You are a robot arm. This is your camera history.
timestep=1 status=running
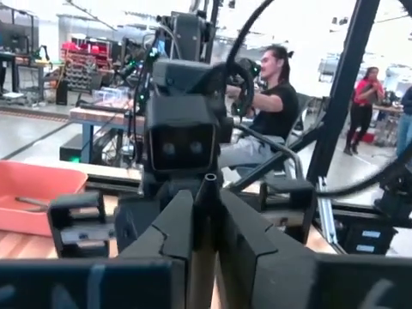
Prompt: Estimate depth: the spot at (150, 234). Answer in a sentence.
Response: The camera is 6.9 cm from the spot at (150, 234).

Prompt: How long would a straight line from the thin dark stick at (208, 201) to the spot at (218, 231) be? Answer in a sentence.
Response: I get 1.0 cm.

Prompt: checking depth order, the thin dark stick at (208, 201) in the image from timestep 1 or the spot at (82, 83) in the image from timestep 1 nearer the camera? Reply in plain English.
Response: The thin dark stick at (208, 201) in the image from timestep 1, it seems.

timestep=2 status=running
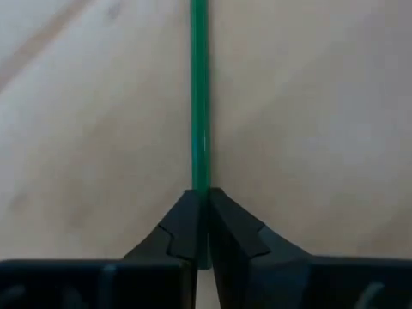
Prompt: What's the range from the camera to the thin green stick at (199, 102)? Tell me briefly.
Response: Maybe 10.9 cm.

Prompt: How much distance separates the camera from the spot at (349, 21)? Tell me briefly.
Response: Close to 10.9 cm.

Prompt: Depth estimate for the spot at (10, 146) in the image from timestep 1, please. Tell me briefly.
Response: Close to 292.2 cm.

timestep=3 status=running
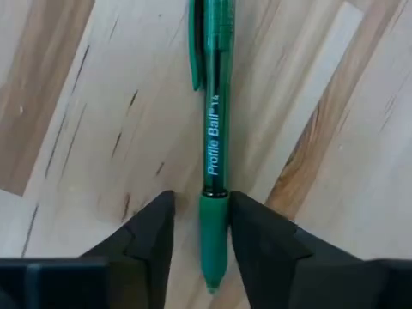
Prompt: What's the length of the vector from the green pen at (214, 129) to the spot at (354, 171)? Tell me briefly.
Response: 6.5 cm or so.

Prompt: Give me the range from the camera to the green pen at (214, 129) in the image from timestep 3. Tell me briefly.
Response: 9.2 cm, roughly.

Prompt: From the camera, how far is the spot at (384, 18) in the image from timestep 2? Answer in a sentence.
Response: It's roughly 10.8 cm from the lens.

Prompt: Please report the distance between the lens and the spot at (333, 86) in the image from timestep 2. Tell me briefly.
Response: About 10.8 cm.

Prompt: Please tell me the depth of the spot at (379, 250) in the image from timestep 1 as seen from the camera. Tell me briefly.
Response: 75.2 cm.

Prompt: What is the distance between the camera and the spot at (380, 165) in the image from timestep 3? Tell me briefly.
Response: Approximately 12.0 cm.

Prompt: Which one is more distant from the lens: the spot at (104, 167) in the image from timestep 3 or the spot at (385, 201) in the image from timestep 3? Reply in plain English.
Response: The spot at (385, 201) in the image from timestep 3, I'd say.

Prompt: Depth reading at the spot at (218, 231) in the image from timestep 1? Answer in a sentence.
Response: I'd say 9.2 cm.

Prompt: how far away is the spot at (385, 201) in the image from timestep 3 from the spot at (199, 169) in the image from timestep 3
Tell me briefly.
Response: roughly 8.3 cm

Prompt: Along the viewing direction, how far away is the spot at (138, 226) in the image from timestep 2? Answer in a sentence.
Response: It's 11.0 cm away.

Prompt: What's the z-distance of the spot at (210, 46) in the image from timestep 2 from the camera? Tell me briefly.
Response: Maybe 11.2 cm.

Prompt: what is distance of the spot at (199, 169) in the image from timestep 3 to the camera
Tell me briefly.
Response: 10.6 cm, roughly.

